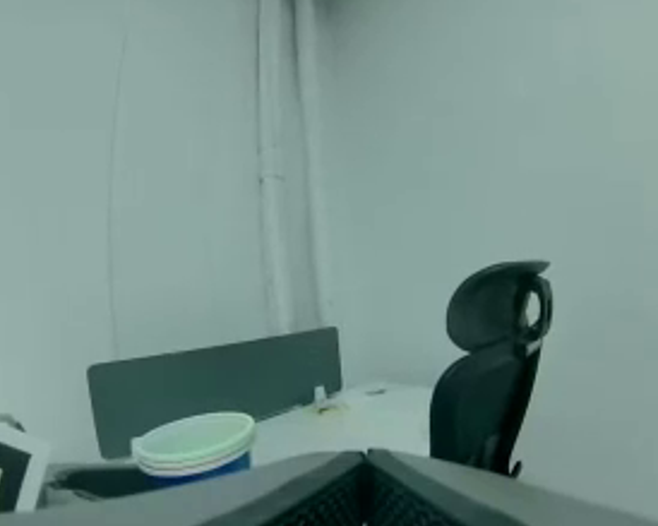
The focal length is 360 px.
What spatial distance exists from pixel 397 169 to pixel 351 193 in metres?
0.23

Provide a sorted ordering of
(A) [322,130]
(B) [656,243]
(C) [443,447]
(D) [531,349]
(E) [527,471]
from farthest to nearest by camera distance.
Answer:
1. (A) [322,130]
2. (E) [527,471]
3. (B) [656,243]
4. (D) [531,349]
5. (C) [443,447]

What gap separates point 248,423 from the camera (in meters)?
0.21

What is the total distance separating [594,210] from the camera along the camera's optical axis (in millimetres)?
895

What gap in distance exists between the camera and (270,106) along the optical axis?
1.34 m

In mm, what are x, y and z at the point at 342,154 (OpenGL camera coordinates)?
(52, 462, -1524)

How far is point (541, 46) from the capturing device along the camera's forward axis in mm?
972

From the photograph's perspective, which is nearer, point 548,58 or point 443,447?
point 443,447

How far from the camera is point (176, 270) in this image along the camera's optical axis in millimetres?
1089

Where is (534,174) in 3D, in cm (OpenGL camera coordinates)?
(63.3, 28.4, -101.3)

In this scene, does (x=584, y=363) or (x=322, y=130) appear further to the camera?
(x=322, y=130)

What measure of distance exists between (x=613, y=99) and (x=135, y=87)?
146.3 centimetres

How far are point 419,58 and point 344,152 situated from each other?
483mm

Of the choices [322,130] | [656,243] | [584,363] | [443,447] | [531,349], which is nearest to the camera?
[443,447]

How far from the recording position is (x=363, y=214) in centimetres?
143.5

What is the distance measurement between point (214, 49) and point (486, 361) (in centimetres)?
140.1

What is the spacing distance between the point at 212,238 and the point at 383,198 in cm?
64.5

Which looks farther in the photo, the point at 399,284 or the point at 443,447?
the point at 399,284

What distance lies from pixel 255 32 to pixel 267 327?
1.22 meters

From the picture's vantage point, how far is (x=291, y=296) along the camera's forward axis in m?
1.33

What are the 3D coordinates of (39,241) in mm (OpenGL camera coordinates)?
(-755, 62, -830)

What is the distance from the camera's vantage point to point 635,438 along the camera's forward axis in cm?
77.9

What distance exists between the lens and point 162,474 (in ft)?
0.59
